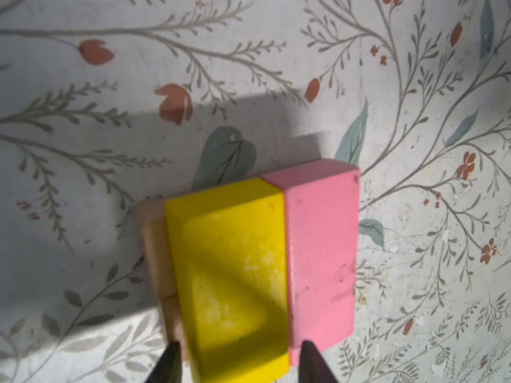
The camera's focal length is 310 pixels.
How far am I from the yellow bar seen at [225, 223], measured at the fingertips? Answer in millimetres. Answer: 43 millimetres away.
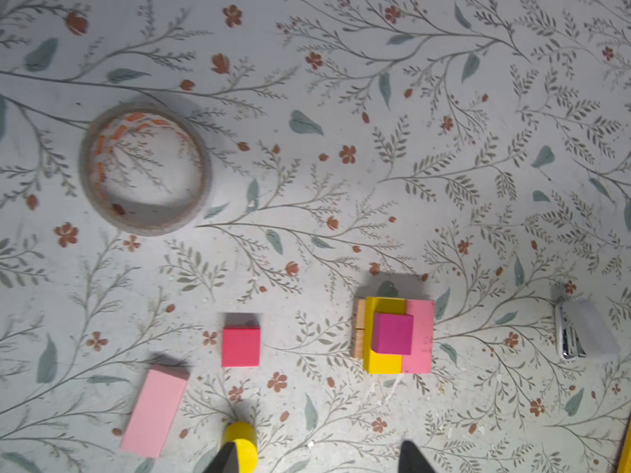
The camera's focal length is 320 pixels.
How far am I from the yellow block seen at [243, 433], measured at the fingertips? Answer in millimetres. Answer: 179 millimetres away.
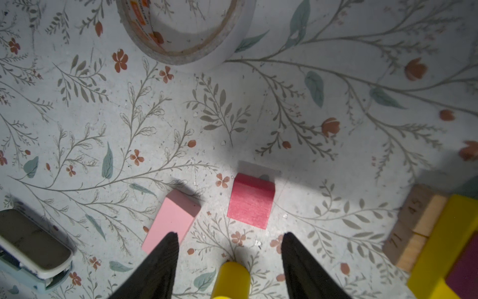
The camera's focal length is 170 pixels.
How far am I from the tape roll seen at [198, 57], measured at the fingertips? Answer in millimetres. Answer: 104 millimetres away.
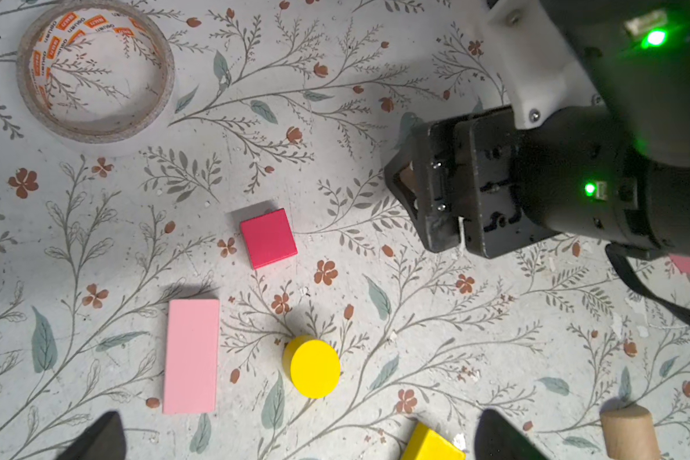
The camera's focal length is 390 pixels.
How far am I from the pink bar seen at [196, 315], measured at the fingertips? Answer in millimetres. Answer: 152 millimetres away.
